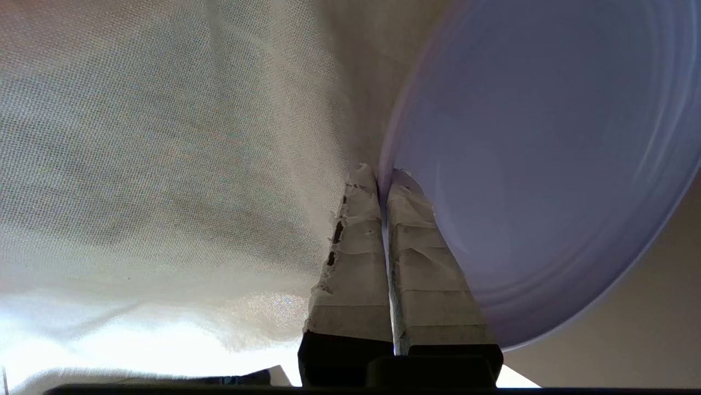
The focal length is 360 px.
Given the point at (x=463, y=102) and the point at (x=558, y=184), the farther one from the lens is the point at (x=558, y=184).
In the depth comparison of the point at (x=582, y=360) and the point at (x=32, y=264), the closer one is the point at (x=32, y=264).
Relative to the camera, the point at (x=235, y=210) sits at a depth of 15.2 centimetres.
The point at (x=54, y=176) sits 11.7 centimetres from the camera.
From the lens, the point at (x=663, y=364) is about 21.0 centimetres away.
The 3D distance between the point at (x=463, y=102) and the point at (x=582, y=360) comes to 20.5 centimetres.
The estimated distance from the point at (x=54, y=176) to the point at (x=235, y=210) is 6.2 centimetres.
